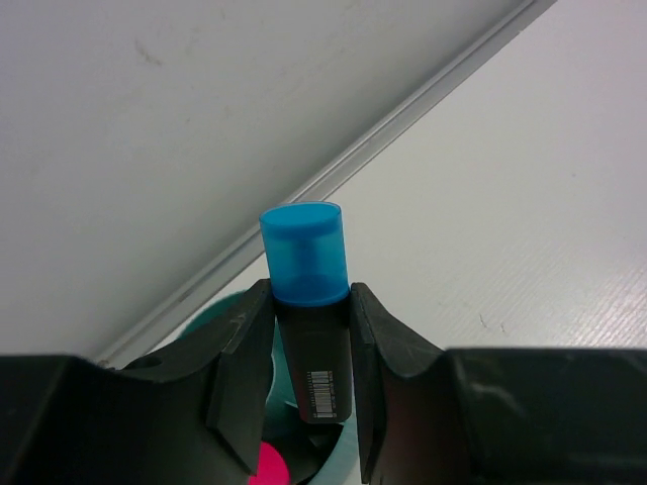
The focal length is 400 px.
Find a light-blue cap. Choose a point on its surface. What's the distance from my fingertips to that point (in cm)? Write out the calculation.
Where the fingertips would meet: pixel (310, 291), depth: about 14.9 cm
Light-blue cap: pixel (301, 232), depth: about 12.2 cm
Forward = object depth - fingertip depth = 12.2 - 14.9 = -2.7 cm
Right of the fingertips: about -0.2 cm
Down from the fingertips: about -2.1 cm
Total distance = sqrt(forward^2 + right^2 + down^2) = sqrt((-2.7)^2 + (-0.2)^2 + (-2.1)^2) = 3.4 cm
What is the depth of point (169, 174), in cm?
40.9
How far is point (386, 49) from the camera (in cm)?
49.5
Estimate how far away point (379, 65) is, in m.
0.503
